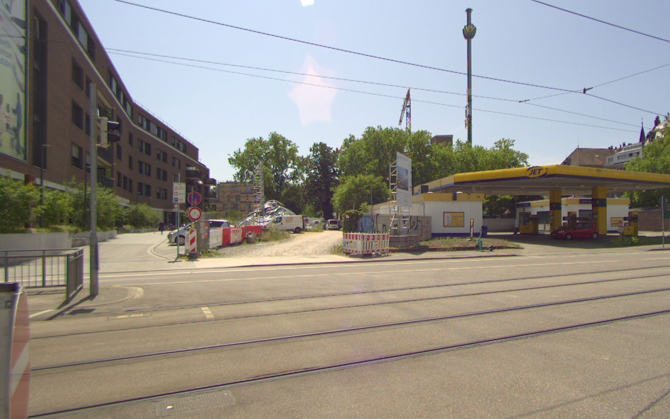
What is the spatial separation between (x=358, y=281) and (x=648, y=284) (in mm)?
7073

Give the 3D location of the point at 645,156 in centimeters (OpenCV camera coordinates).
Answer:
(4892, -805, 6579)

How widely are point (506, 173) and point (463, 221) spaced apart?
200 inches

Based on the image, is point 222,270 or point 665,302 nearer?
point 665,302

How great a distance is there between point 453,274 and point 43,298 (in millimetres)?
10012

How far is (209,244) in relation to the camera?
23.7 m

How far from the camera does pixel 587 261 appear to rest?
15792 mm

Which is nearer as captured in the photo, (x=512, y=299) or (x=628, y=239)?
(x=512, y=299)

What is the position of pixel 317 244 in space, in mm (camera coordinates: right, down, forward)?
(-1061, 1992, 25641)

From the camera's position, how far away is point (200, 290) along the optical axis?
9707 mm

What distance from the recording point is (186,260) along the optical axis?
57.5 feet

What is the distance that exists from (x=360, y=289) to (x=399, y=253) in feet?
36.4

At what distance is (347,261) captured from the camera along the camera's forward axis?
17392 mm

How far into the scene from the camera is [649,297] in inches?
327

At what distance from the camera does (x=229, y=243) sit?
26554 millimetres

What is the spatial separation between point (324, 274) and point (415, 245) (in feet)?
40.2

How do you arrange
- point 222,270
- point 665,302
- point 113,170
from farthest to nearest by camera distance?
point 113,170
point 222,270
point 665,302

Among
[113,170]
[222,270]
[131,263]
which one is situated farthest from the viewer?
[113,170]

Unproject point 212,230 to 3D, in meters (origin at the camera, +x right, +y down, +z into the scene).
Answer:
(-6.95, 1.14, 24.44)

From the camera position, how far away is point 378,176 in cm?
6551

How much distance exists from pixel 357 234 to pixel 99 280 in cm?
1146

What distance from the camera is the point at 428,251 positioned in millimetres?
21545

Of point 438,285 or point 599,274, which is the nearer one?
point 438,285
